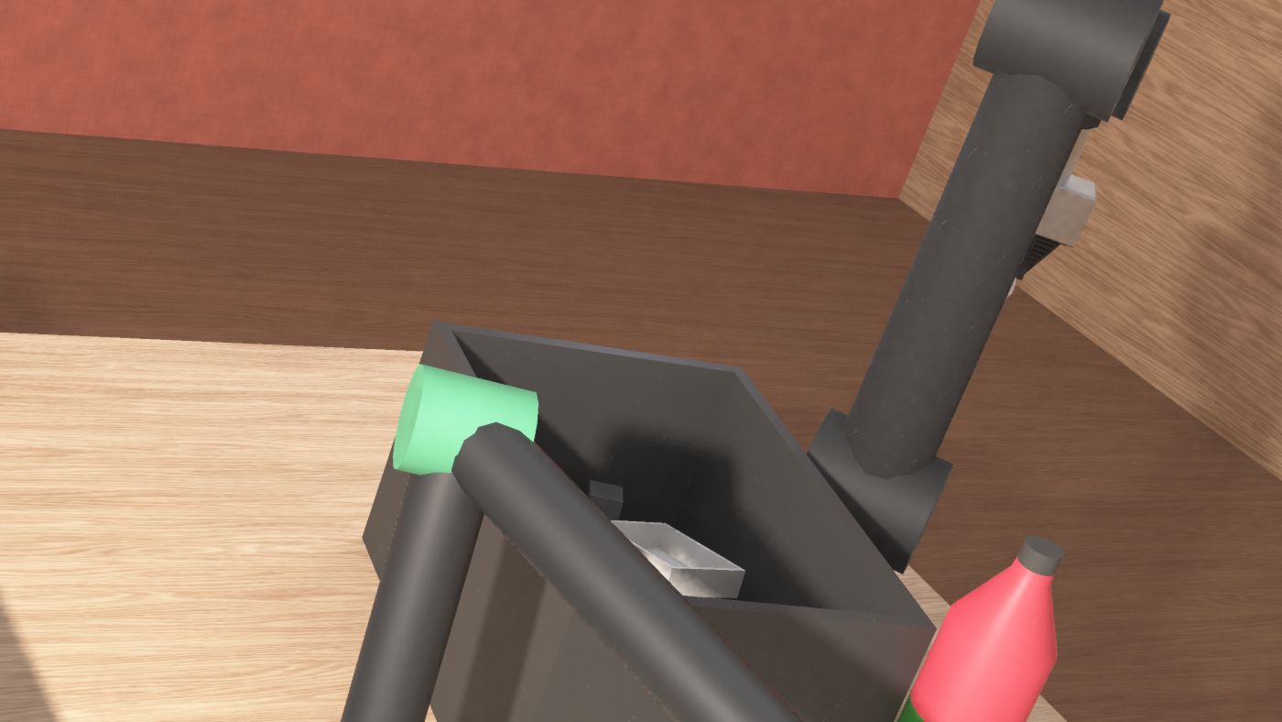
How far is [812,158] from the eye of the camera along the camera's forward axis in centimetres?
520.5

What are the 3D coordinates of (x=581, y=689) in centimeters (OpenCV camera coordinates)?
(-4.3, 23.4, 152.6)

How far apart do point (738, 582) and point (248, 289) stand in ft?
6.790

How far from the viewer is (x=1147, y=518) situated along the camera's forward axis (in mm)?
4142

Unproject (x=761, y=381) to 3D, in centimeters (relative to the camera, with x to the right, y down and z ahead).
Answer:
(23.1, 3.9, 410.3)

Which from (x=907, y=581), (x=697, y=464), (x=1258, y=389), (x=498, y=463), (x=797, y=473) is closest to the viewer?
(x=498, y=463)

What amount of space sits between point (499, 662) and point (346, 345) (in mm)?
2105

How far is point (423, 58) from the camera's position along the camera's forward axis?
14.467 ft

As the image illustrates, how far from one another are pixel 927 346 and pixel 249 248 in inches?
89.96

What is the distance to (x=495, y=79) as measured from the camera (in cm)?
454.2

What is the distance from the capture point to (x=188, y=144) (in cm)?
419.9

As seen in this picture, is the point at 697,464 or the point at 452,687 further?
the point at 697,464

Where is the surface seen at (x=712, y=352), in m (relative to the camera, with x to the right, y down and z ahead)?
(0.139, -0.017, 4.152)

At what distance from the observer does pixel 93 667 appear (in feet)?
5.240

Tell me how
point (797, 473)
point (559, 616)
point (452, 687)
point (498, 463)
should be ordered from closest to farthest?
point (498, 463), point (559, 616), point (452, 687), point (797, 473)

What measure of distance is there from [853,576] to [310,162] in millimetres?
2814

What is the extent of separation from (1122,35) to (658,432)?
548 mm

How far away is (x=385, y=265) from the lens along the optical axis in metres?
3.998

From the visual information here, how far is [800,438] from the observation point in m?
3.929

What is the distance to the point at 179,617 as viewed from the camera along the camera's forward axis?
1.691 m

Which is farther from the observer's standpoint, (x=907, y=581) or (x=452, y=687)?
(x=907, y=581)

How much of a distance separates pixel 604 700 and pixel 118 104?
2809 mm

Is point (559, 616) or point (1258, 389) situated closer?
point (559, 616)
